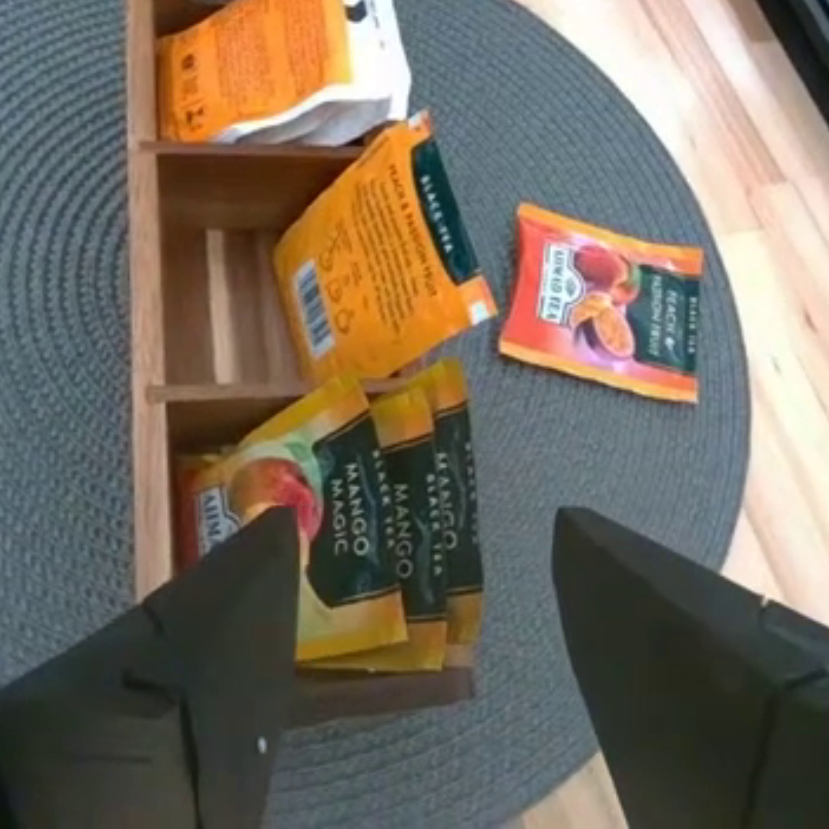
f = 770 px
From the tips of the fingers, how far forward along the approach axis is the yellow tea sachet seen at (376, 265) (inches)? 5
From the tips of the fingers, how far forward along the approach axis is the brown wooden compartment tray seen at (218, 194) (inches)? 6
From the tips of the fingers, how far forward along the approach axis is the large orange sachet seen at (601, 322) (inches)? 7
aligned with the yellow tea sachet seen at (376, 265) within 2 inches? yep
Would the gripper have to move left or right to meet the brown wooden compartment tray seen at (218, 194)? left
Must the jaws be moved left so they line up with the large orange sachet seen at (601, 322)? nope
